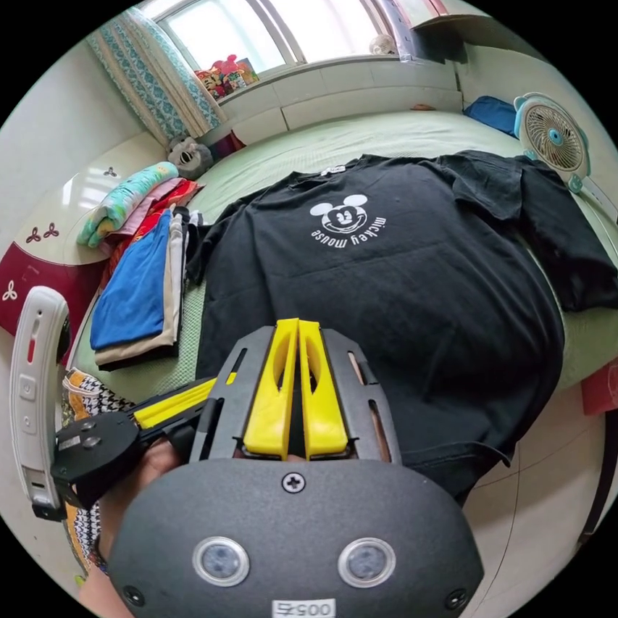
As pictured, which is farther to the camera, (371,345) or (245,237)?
(245,237)

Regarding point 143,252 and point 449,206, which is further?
point 143,252

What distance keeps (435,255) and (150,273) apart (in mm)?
484

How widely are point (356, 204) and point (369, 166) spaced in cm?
17.2

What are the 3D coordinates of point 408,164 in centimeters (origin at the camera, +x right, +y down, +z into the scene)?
(22.7, -33.4, 37.3)

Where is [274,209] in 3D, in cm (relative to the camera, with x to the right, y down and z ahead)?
(-7.3, -21.7, 41.2)

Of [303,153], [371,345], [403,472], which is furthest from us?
[303,153]

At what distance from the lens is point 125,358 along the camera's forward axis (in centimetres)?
28.8

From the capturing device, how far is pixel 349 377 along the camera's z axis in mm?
79

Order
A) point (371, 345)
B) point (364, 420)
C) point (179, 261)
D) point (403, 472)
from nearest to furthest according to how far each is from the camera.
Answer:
point (403, 472) < point (364, 420) < point (371, 345) < point (179, 261)

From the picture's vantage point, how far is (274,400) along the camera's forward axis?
70 millimetres

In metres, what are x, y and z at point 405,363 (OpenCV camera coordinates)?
(0.100, 0.054, 0.191)

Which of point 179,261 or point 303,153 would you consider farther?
point 303,153

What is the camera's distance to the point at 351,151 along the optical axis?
1.641 feet

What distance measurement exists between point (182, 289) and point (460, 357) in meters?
0.446

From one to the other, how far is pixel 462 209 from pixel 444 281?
0.155 m

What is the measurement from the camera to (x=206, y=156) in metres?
1.037

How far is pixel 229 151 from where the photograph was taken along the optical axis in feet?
3.747

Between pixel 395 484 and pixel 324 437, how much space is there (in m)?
0.027

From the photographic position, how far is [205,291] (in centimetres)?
34.4

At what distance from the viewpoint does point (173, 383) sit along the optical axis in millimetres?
281

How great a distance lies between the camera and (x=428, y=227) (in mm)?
259

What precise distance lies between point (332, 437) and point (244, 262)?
1.085 ft
